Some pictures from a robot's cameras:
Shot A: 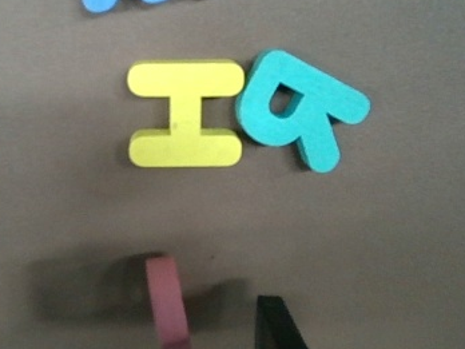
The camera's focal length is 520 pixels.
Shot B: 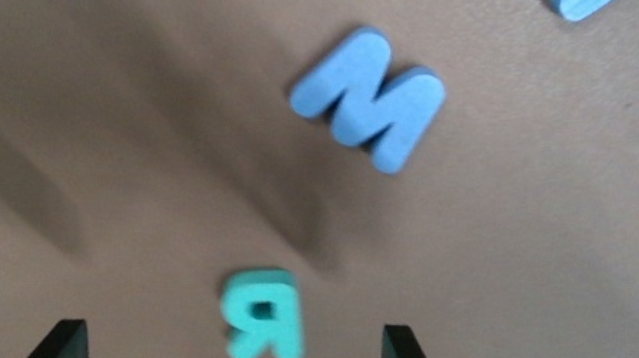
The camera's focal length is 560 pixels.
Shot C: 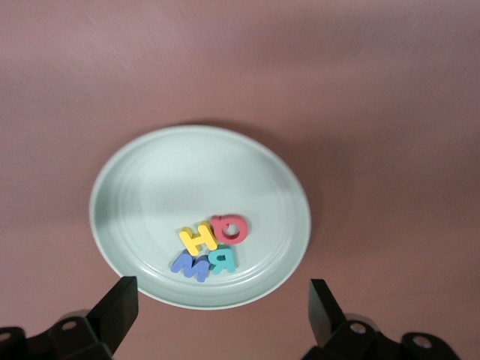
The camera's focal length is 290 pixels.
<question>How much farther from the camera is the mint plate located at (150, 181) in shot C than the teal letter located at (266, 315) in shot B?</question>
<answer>0.086 m.</answer>
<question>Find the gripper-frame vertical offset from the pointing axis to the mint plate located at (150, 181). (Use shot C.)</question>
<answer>Up 0.054 m.</answer>
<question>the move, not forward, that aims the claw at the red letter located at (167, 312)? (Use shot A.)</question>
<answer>Right 0.014 m, then up 0.014 m.</answer>
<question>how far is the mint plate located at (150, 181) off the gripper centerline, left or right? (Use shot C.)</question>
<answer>Left 0.076 m.</answer>
